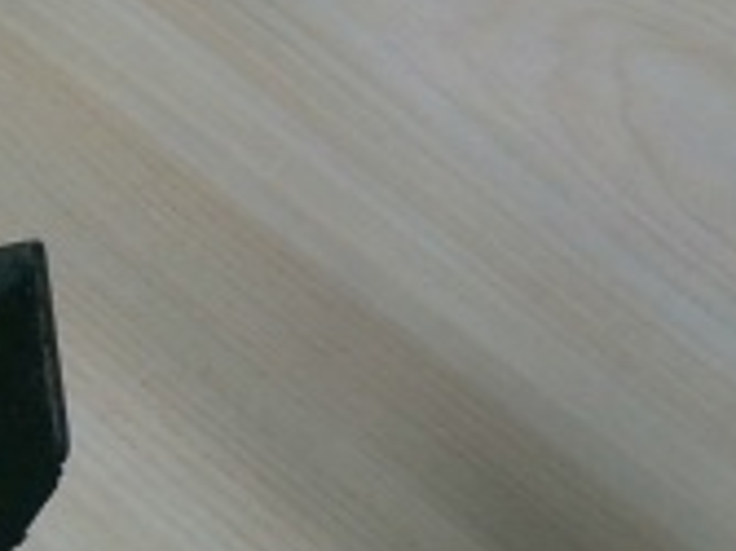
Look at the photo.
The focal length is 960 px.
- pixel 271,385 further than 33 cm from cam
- No.
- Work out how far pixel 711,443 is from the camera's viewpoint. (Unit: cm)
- Approximately 15.9 cm.
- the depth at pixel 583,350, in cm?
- Approximately 16.5 cm.
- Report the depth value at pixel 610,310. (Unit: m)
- Approximately 0.166 m.
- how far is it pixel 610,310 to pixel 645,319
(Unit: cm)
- Approximately 0.6 cm.
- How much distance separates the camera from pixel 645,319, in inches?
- Approximately 6.5 in.
